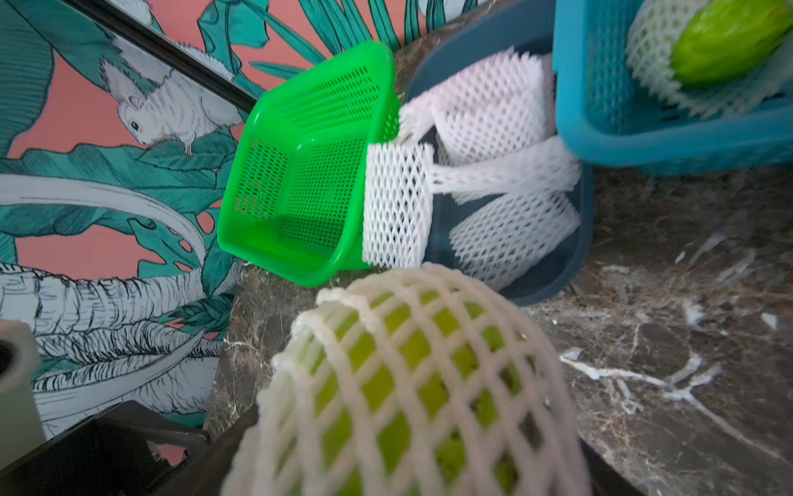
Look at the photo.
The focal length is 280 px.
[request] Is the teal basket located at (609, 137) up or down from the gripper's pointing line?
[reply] Up.
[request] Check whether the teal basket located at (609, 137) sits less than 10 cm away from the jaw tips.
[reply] No.
